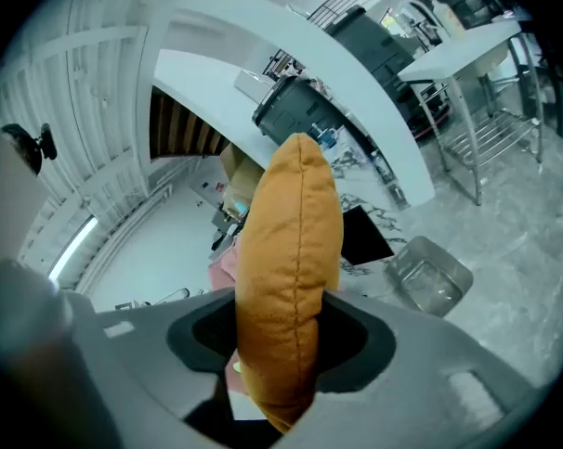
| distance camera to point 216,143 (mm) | 2385 |
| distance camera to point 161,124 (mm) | 1370 |
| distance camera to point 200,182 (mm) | 3553 |
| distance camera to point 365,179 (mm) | 432 |
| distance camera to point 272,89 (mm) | 744 |
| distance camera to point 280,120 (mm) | 934 |
